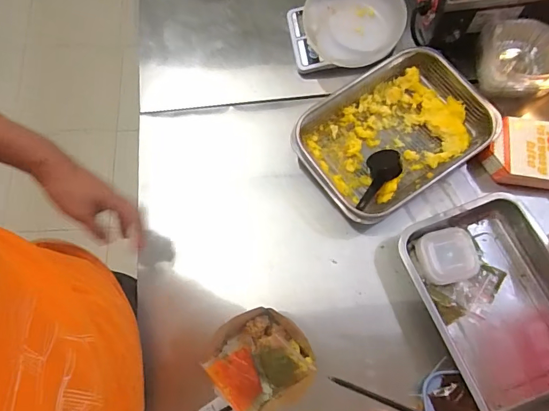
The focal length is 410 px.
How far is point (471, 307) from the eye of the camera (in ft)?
2.053

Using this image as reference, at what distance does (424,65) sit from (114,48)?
193.4cm

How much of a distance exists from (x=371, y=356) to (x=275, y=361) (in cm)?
17.2

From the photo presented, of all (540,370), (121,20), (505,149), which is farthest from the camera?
(121,20)

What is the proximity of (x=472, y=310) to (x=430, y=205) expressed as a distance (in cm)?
18.4

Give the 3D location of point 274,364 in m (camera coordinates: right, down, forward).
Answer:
(0.000, 0.217, 0.550)

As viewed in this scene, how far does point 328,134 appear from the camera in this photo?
2.365ft

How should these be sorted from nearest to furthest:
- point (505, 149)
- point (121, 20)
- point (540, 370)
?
1. point (540, 370)
2. point (505, 149)
3. point (121, 20)

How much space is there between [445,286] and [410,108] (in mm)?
317

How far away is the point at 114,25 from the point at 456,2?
1971mm

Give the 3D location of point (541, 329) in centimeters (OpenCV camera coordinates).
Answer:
(40.0, 18.6, 61.1)

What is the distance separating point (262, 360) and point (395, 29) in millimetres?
587

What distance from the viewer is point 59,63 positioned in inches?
85.35

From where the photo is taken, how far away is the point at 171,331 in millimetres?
715

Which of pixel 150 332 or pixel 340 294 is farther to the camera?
pixel 150 332

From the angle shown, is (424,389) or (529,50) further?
(529,50)

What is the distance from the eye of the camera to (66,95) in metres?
2.177

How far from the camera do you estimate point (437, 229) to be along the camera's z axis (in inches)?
25.47

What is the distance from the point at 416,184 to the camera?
2.249 feet

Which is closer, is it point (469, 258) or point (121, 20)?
point (469, 258)

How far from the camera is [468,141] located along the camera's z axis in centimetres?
69.6

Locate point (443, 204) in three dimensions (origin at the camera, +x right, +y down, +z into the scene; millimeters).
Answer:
(287, -2, 695)

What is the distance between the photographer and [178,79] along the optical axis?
803 mm
